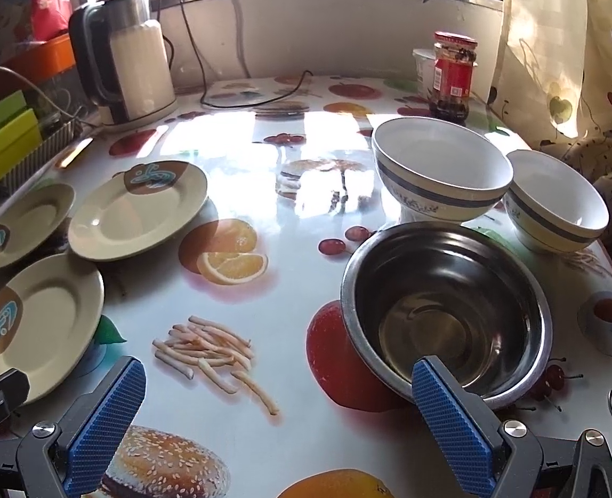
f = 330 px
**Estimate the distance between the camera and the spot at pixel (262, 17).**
About 55.0 cm

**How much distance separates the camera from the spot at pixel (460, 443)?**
About 7.1 cm

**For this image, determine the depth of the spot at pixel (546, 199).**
About 24.8 cm

